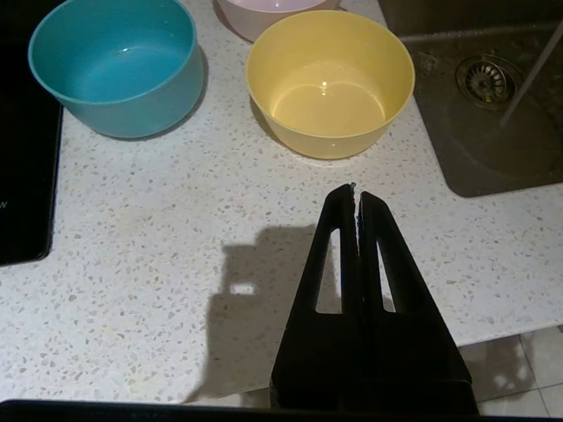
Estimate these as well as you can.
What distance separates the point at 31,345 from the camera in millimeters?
261 millimetres
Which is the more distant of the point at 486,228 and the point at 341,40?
the point at 341,40
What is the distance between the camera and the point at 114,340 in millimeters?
259 millimetres
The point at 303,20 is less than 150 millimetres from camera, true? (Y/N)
N
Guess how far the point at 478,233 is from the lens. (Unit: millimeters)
277 millimetres
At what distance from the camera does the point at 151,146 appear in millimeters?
319 millimetres
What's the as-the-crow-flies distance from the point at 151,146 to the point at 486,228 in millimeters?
272 millimetres
